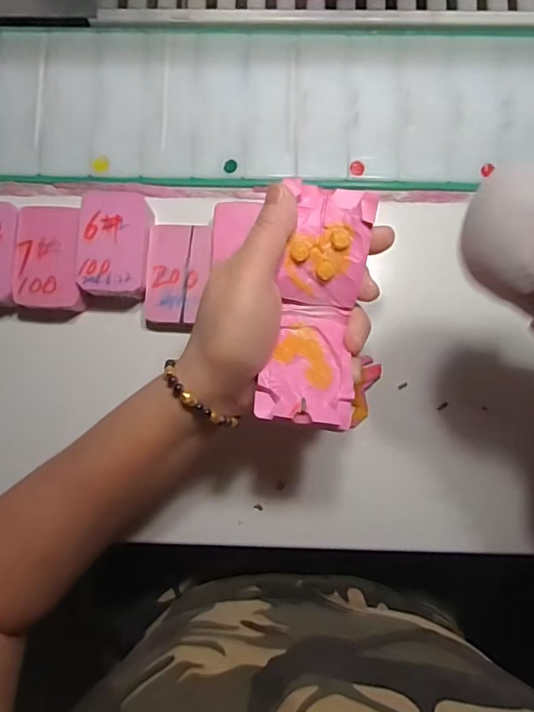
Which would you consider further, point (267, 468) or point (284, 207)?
point (267, 468)

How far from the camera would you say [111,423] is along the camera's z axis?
276 millimetres

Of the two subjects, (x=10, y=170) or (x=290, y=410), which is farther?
(x=10, y=170)

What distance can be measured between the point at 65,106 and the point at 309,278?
0.246 metres

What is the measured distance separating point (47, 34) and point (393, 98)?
26.9 cm

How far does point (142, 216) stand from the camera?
34.7cm

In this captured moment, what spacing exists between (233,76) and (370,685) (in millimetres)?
401

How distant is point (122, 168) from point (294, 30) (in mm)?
169

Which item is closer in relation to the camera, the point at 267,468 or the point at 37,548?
the point at 37,548

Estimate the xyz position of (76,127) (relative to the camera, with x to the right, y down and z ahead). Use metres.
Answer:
(-0.144, -0.173, 0.377)

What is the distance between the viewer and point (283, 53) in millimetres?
377

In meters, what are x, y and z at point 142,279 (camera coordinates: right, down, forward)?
(-0.087, -0.053, 0.350)

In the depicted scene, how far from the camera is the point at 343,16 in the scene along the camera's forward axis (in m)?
0.388

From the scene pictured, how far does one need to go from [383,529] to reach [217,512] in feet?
0.394

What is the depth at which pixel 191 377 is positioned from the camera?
262mm

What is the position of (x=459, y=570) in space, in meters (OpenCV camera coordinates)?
(0.195, 0.216, 0.504)

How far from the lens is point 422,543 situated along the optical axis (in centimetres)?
35.7

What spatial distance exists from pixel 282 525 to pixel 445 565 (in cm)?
24.4

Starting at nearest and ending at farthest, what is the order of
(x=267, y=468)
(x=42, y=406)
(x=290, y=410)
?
(x=290, y=410), (x=267, y=468), (x=42, y=406)

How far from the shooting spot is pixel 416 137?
0.369 meters

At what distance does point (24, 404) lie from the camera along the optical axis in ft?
1.946

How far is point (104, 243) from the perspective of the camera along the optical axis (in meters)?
0.346

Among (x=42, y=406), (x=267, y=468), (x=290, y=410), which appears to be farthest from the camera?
(x=42, y=406)
